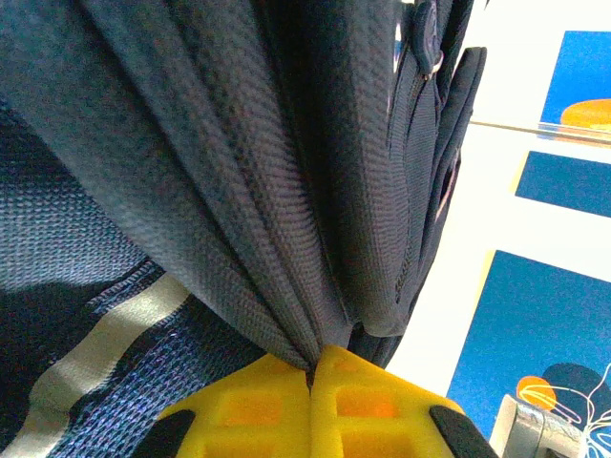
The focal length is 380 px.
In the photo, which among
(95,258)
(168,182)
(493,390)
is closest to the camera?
(168,182)

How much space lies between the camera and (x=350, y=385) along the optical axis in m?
0.071

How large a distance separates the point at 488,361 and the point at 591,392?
15.8 centimetres

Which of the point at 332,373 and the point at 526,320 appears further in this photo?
the point at 526,320

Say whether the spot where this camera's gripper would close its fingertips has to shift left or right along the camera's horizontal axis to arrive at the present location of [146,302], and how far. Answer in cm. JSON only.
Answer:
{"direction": "left", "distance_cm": 4.1}

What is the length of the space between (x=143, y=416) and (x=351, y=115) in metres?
0.086

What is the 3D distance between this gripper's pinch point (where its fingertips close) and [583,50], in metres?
0.621

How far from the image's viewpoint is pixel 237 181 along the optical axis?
6.2cm

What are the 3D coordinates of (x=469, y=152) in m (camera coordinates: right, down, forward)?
(0.343, -0.157, 0.787)

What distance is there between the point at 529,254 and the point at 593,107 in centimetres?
26.9

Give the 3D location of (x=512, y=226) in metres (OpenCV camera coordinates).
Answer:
(0.399, 0.000, 0.723)

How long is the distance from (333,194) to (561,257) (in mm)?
759

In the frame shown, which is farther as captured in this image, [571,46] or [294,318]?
[571,46]

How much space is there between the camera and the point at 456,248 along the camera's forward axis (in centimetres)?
75.3

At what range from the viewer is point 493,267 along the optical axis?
719 mm

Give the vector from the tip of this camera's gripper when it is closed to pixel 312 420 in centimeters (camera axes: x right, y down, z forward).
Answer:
(-0.1, -0.3, -3.3)

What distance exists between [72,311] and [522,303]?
2.503ft

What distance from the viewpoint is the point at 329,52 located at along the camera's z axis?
59 mm

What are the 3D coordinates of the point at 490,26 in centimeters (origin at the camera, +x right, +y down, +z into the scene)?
(25.6, -27.9, 51.7)

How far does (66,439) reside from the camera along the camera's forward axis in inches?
3.10

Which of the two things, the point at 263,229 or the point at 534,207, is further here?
the point at 534,207

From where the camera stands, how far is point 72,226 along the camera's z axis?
0.077 meters

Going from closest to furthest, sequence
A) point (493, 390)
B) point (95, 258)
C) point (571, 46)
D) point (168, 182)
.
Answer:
1. point (168, 182)
2. point (95, 258)
3. point (571, 46)
4. point (493, 390)

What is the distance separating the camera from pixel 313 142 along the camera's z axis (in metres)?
0.072

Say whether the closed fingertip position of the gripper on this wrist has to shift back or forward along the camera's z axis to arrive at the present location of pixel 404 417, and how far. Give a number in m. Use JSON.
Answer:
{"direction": "back", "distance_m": 0.032}

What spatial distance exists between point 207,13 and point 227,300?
0.159 ft

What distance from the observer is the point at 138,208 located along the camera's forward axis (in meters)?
0.060
